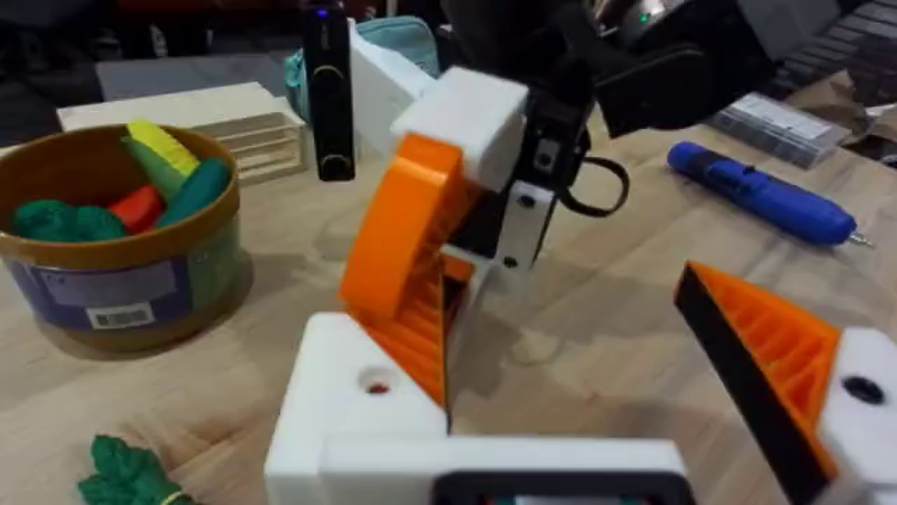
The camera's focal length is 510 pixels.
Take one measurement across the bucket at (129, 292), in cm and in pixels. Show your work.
Actual size ~ 15.5 cm
Edge pixels: (119, 125), (119, 351)
Size in the image = 351 - 125 = 226 px
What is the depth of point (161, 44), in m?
2.428
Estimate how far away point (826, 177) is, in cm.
69.1
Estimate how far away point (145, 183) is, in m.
0.376
